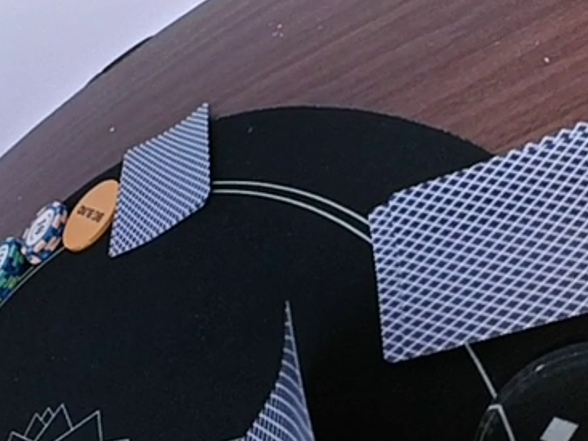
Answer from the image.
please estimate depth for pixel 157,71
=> 40.5 centimetres.
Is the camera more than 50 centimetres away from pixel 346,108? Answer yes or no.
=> No.
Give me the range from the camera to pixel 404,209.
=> 17.9 centimetres.
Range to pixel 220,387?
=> 18.1 centimetres.
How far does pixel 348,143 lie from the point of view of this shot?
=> 22.3 centimetres.
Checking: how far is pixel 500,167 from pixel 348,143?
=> 7.3 centimetres.
